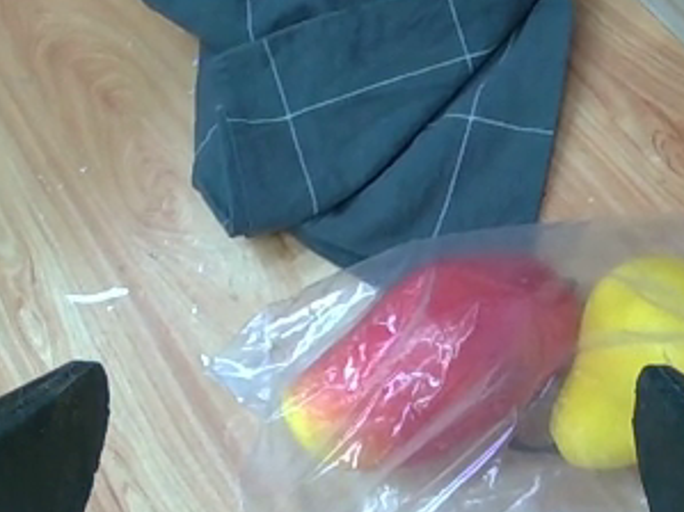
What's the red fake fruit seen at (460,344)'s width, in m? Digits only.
0.064
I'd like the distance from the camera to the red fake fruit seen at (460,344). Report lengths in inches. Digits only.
12.1
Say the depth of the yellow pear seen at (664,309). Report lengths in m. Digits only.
0.302
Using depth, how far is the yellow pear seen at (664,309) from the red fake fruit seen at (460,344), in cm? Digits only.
7.0
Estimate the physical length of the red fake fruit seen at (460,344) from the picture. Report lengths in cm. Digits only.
10.4
